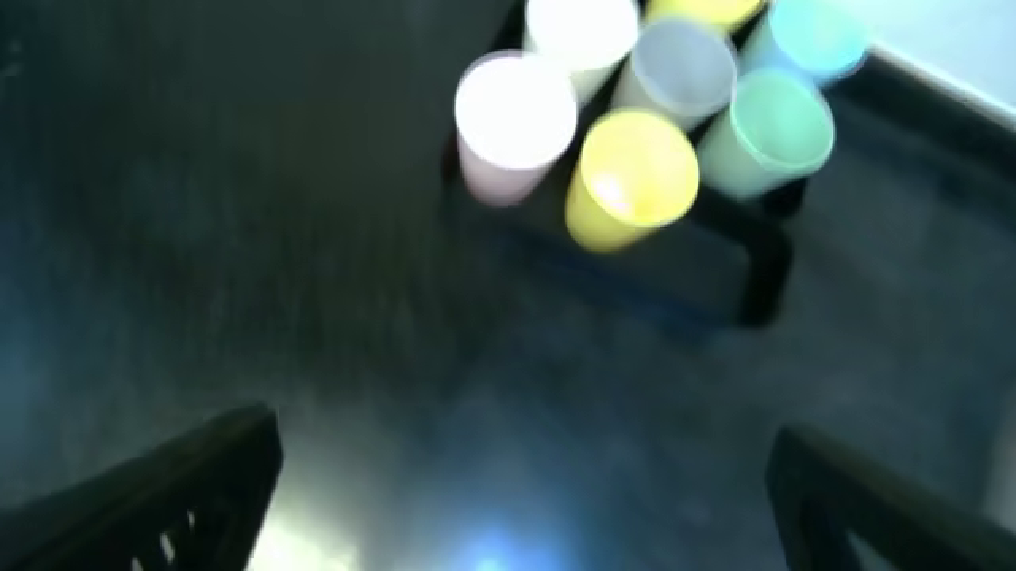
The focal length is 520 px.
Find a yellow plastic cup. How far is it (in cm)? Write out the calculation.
Pixel: (632, 191)
Opposite edges: (615, 249), (656, 114)
Size in pixels = sqrt((656 - 615)**2 + (249 - 114)**2) = 141 px
Real size ~ 8.8 cm
Depth = focal length * real size / size in pixels = 520 * 8.8 / 141 = 32.5 cm
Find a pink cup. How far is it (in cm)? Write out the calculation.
Pixel: (516, 103)
Opposite edges: (457, 128), (575, 128)
Size in pixels = 575 - 457 = 118 px
Real size ~ 7.2 cm
Depth = focal length * real size / size in pixels = 520 * 7.2 / 118 = 31.7 cm
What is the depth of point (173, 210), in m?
0.349
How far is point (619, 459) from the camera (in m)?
0.350
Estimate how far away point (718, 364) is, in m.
0.381
